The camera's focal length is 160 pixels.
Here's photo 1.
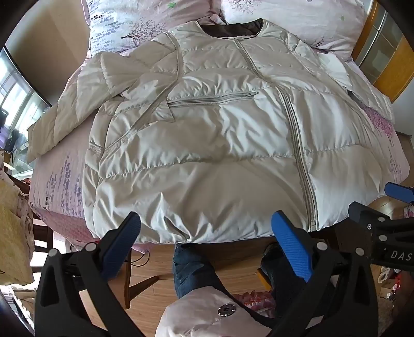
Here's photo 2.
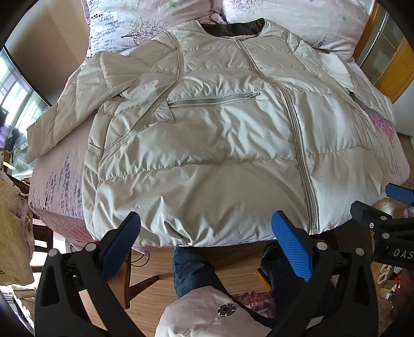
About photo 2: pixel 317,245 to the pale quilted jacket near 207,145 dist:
151mm.
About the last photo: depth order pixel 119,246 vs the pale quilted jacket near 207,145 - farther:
The pale quilted jacket near 207,145.
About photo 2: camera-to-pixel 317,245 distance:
63mm.
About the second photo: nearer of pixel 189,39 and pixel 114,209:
Pixel 114,209.
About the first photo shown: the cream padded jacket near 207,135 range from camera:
190mm.
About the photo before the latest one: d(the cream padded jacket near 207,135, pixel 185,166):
50mm.
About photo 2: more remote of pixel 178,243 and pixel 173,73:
Pixel 173,73.
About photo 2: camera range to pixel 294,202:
152mm.
